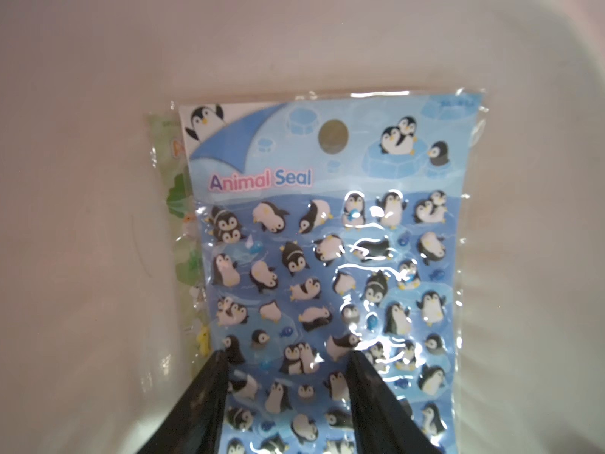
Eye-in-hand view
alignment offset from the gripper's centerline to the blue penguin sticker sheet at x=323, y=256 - Right by 0.02m / up by 0.03m.
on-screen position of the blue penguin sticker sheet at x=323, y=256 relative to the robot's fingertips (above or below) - Above.
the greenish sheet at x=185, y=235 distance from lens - 0.10m.
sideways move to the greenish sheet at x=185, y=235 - Left by 0.04m.
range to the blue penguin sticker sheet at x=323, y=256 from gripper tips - 0.04m.
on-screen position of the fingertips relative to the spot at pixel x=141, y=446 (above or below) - Above.
